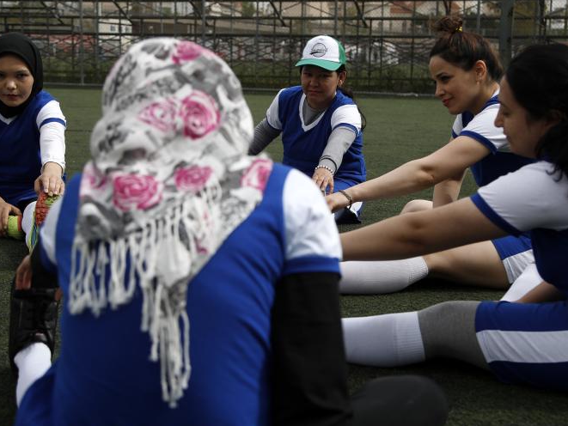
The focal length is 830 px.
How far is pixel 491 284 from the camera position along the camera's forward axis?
145 inches

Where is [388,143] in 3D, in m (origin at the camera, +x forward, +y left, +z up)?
(9.80, -1.24, 0.83)

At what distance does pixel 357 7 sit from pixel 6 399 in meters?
18.7

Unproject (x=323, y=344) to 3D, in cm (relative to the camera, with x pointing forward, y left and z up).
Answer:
(131, -6, -21)

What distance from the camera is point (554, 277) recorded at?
2.35 meters

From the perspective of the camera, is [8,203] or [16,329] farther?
[8,203]

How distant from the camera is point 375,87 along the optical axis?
65.8 ft

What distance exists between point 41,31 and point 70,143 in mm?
14761

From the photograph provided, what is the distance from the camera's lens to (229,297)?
129cm

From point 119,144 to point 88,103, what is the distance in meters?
14.6

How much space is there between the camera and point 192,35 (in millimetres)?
21073

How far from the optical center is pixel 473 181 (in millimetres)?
6947

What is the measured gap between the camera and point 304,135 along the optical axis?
5.16m

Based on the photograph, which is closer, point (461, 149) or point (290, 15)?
point (461, 149)

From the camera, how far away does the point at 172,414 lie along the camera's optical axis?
132cm

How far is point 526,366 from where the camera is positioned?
246 cm

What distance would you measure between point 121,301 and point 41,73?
137 inches

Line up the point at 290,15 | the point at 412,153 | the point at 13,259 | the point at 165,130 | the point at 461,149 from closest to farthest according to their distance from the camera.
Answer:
1. the point at 165,130
2. the point at 461,149
3. the point at 13,259
4. the point at 412,153
5. the point at 290,15

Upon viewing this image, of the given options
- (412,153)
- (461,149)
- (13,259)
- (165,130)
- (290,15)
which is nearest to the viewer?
(165,130)

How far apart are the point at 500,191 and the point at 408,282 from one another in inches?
59.8

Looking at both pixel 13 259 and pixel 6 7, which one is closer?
pixel 13 259

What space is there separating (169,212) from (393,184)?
2.18 meters

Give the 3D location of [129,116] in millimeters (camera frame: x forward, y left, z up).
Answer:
(1284, 240, 150)
